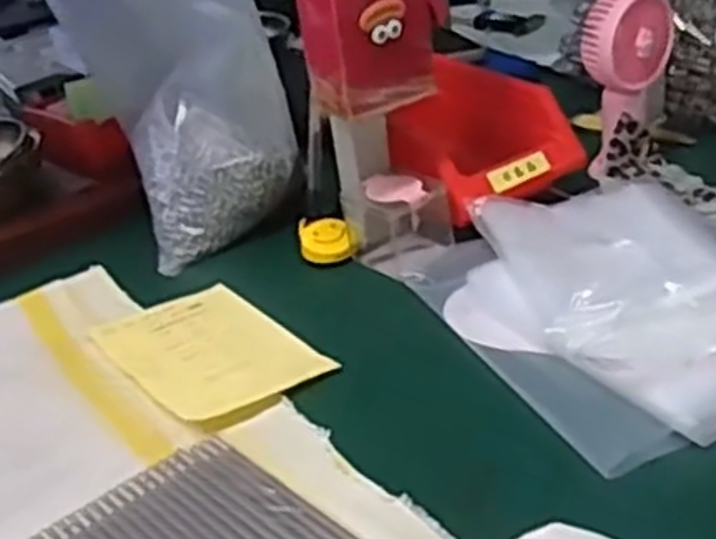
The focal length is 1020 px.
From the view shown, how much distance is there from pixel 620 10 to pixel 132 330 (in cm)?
42.3

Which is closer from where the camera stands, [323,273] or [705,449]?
[705,449]

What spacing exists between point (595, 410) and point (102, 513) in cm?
26.6

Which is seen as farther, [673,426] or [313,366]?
[313,366]

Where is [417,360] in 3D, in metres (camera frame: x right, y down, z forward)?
(0.037, 0.056, 0.629)

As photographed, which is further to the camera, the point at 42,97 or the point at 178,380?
the point at 42,97

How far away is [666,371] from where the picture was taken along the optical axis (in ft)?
1.82

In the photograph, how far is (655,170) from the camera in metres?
0.79

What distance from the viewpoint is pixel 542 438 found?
1.793 ft

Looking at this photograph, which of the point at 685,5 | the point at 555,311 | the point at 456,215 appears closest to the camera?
the point at 555,311

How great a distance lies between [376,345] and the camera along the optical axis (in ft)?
2.17

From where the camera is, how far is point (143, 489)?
1.783 ft

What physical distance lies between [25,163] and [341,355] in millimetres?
348

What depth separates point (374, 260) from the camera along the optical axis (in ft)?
2.47

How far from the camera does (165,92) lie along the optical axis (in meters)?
0.81

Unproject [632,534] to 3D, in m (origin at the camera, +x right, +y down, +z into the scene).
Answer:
(0.134, 0.130, 0.492)

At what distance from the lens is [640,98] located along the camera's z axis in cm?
80.3

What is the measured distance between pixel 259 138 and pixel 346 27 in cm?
15.3

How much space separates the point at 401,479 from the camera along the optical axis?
1.808 feet

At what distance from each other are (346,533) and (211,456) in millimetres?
98

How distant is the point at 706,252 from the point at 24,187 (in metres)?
0.54

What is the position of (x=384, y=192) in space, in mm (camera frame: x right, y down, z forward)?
(19, -54, 725)

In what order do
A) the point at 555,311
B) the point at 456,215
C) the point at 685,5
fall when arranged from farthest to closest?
1. the point at 685,5
2. the point at 456,215
3. the point at 555,311
